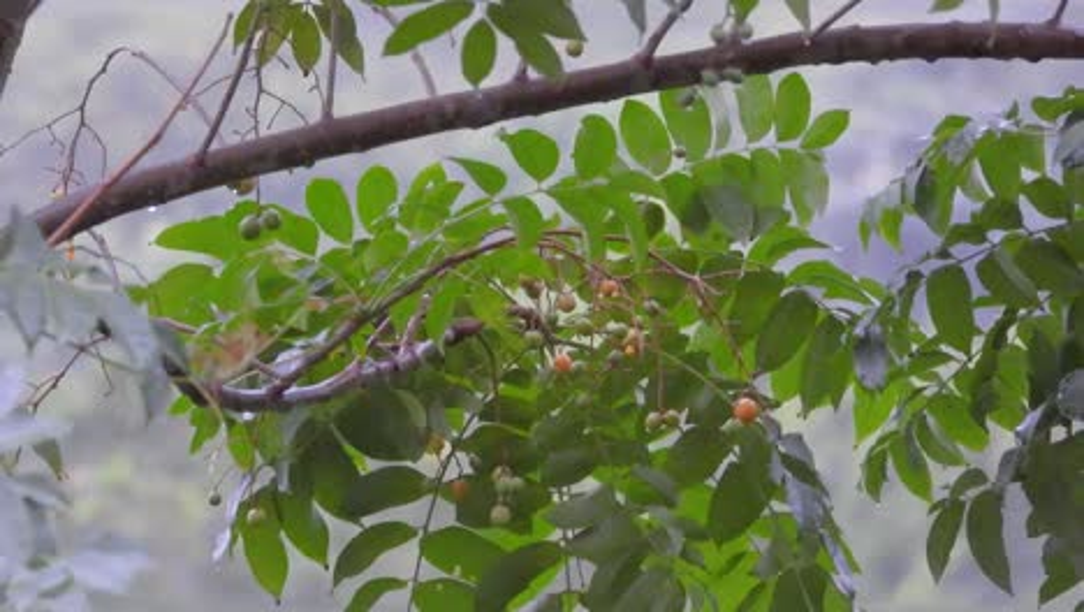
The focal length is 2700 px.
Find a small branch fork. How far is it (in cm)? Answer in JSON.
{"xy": [332, 383], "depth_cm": 188.9}
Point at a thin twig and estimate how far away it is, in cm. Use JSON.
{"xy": [140, 154], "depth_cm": 173.9}
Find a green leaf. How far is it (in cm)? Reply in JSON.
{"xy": [990, 538], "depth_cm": 208.5}
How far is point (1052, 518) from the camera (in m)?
2.048
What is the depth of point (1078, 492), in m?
2.044
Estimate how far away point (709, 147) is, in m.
2.063
